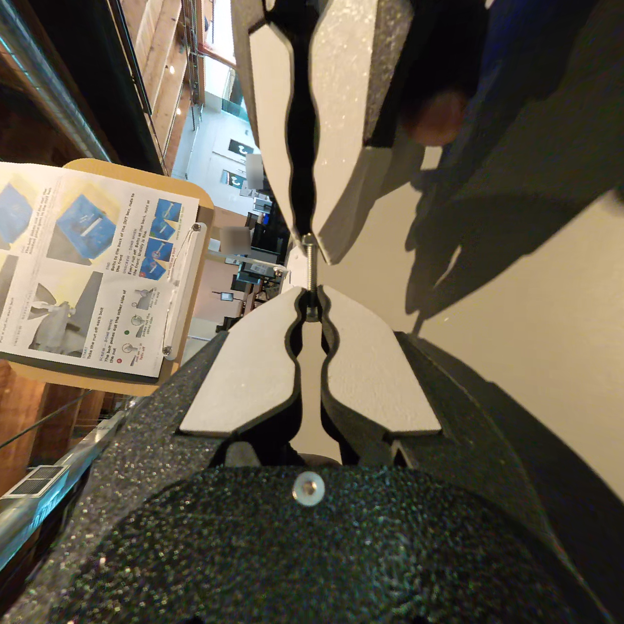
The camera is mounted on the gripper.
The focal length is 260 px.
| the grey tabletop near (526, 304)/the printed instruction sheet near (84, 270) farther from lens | the printed instruction sheet |
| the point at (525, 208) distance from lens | 11 centimetres |
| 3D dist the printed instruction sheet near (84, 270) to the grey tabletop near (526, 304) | 51 centimetres |
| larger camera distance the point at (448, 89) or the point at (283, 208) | the point at (283, 208) |
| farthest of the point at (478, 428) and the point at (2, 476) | the point at (2, 476) |
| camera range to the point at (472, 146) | 14 centimetres |
